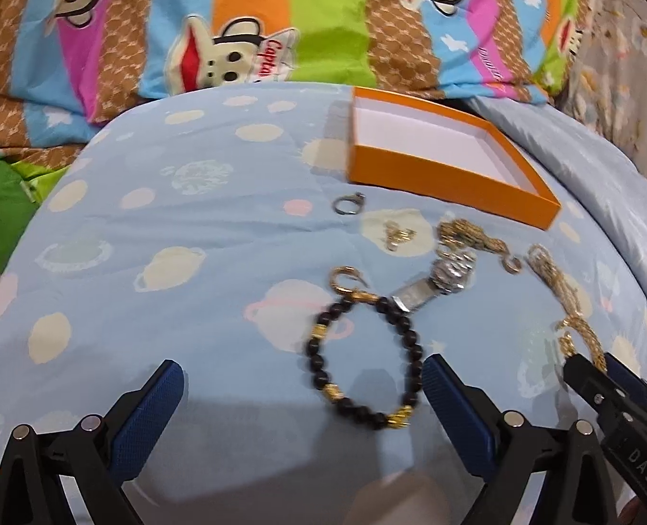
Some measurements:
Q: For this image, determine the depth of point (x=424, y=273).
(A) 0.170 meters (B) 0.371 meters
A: A
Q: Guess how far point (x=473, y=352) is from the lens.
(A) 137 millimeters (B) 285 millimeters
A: A
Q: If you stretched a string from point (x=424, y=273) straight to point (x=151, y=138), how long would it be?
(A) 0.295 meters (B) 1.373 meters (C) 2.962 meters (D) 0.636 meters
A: A
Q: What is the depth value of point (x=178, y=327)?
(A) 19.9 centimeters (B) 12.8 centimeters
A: B
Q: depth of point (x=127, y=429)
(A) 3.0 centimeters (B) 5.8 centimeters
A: B
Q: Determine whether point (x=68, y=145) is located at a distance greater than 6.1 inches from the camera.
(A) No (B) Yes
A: B
